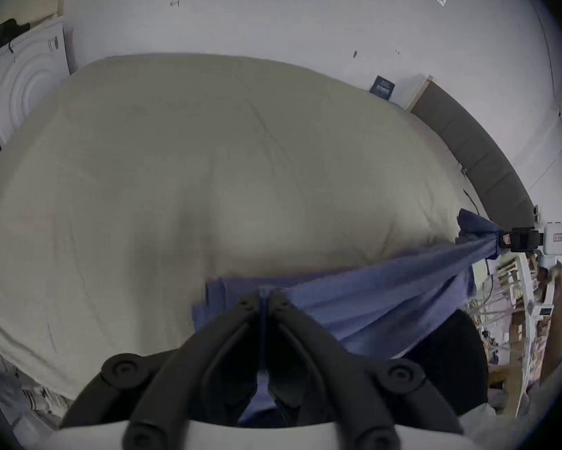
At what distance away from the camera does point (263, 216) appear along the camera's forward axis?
0.274 meters

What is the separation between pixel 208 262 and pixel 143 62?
32.73 inches

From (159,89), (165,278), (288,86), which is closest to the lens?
(165,278)

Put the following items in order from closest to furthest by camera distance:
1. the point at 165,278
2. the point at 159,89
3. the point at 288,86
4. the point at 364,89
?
the point at 165,278 < the point at 159,89 < the point at 288,86 < the point at 364,89

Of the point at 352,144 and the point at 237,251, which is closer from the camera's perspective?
the point at 237,251

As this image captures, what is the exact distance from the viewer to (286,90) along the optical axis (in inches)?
20.51

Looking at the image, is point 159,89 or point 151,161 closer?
point 151,161

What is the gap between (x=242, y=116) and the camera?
0.375 m

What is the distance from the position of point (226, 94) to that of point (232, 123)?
0.144 meters

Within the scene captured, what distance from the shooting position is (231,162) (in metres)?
0.302

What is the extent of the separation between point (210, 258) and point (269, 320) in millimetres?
154

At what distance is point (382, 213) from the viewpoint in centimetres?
36.4

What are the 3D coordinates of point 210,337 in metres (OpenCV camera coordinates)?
(-0.026, 0.045, 0.065)

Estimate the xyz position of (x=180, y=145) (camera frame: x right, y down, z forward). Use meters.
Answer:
(-0.171, -0.137, 0.286)

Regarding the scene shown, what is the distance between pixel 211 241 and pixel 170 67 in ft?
2.202

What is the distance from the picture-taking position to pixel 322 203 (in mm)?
323

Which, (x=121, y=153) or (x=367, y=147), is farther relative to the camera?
(x=367, y=147)

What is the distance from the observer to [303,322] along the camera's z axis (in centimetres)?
7.9

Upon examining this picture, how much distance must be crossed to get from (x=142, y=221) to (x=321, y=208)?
26.9 cm

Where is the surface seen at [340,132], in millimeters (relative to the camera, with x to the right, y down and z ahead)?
(165, -246, 472)

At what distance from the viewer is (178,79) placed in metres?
0.403

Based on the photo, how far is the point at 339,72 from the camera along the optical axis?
0.875m

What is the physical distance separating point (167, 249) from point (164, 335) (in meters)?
0.101
